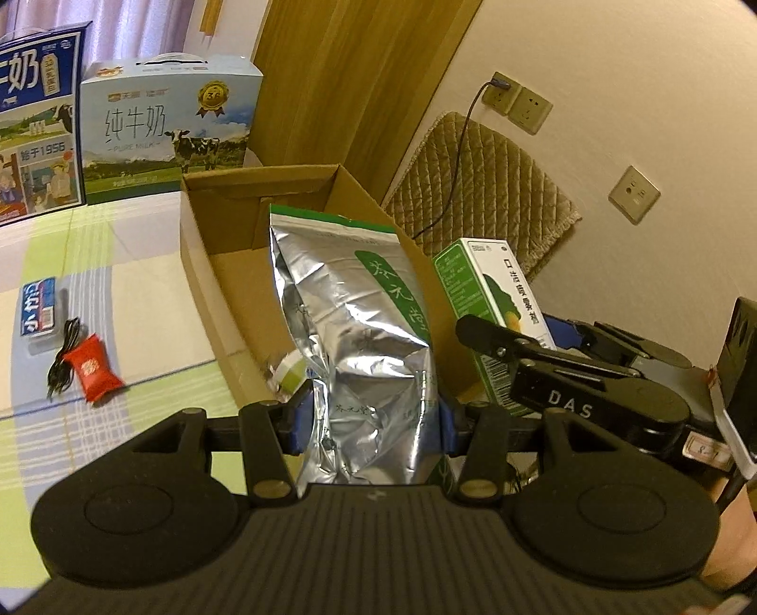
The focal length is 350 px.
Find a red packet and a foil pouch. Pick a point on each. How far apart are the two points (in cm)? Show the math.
Red packet: pixel (88, 357), depth ≈ 25.9 cm
Foil pouch: pixel (348, 289), depth ≈ 14.0 cm
Gap in the image plane ≈ 27.9 cm
Depth gap = 25.9 - 14.0 = 11.9 cm
Distance = √(gap in the image plane² + depth gap²) = √(27.9² + 11.9²) = 30.3 cm
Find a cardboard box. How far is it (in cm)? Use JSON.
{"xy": [166, 116], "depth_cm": 38.1}
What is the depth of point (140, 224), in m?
0.415
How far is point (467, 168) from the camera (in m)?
0.749
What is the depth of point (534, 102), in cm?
63.1
